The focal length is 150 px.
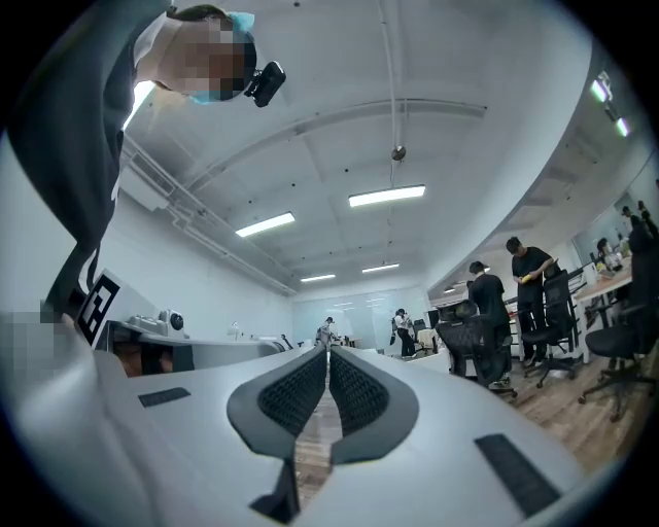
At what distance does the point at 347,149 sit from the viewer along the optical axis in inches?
87.53

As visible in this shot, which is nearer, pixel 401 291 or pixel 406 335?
pixel 406 335

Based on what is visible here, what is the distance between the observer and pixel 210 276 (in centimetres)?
308.7

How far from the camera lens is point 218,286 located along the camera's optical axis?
3268 mm

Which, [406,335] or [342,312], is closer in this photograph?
[406,335]

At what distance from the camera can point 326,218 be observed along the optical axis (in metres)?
3.800

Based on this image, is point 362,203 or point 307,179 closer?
point 362,203

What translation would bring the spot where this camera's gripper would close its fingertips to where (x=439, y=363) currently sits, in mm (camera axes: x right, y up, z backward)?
(509, -395, -444)

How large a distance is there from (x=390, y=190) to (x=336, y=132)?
1244mm

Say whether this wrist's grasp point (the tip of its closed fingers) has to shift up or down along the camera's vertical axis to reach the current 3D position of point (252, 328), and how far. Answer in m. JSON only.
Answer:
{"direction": "down", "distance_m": 1.739}

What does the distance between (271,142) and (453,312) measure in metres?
2.923

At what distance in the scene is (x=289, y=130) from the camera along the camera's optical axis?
5.757 ft

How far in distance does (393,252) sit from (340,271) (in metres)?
2.176

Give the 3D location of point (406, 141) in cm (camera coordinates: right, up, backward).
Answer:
(129.1, 209.4, -202.6)

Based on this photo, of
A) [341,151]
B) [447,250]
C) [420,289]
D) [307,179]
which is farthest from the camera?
[420,289]

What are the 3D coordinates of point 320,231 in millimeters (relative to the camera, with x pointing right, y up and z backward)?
(-237, 972, -4225)

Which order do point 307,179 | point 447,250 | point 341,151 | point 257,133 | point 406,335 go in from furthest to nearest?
point 406,335
point 447,250
point 307,179
point 341,151
point 257,133

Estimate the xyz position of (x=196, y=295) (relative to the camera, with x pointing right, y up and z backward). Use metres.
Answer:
(-2.802, -0.629, -2.643)

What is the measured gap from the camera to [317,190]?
9.831 ft

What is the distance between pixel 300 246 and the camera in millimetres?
4859

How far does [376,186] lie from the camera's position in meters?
2.961

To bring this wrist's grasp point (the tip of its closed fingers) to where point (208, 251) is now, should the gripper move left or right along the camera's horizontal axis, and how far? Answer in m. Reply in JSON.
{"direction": "left", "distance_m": 2.863}

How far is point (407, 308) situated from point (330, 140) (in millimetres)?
5425

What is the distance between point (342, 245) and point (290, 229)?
1766 millimetres

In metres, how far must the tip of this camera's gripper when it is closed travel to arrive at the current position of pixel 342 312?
5.637

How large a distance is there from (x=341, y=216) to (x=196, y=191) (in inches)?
126.96

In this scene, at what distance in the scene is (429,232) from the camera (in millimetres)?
4280
